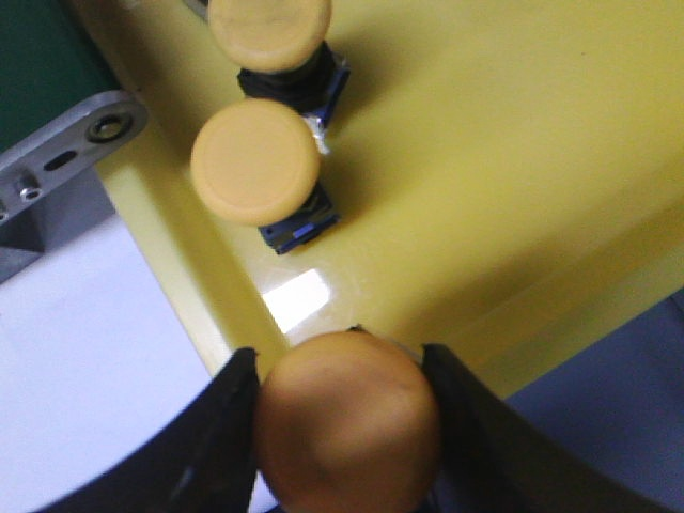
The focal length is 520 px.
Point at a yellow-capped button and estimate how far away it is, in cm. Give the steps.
Position in the image: (254, 160)
Edges: (210, 208), (300, 118)
Size in pixels = √((300 - 210)² + (208 - 118)²) = 127 px
Actual size ≈ 3.8 cm
Depth = focal length · actual size / size in pixels = 520 · 3.8 / 127 = 15.6 cm
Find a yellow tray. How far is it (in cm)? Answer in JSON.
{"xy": [502, 176], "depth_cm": 22.8}
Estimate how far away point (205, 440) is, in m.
0.078
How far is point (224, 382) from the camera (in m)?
0.095
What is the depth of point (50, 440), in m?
0.230
